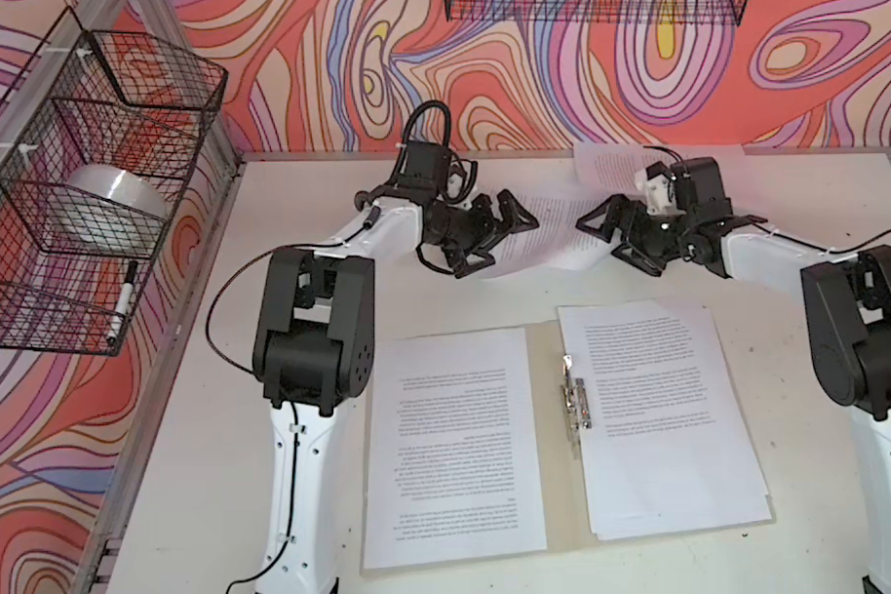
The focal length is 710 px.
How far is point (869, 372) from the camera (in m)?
0.615
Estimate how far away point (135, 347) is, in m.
0.992
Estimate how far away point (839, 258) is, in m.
0.668
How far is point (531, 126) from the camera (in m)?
1.245
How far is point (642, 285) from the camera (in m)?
1.056
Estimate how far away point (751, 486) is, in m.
0.877
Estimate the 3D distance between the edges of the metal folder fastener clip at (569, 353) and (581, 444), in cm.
11.4
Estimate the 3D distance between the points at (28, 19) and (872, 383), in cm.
92.8
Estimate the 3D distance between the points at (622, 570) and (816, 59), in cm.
82.0
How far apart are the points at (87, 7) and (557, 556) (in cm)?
86.3
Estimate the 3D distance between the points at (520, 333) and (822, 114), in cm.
66.5
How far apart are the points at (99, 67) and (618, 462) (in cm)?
79.2
